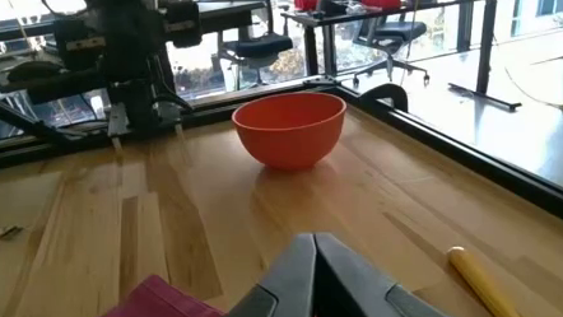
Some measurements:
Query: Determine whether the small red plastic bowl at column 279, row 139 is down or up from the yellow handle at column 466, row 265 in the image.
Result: up
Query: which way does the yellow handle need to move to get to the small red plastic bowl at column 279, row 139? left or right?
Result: left
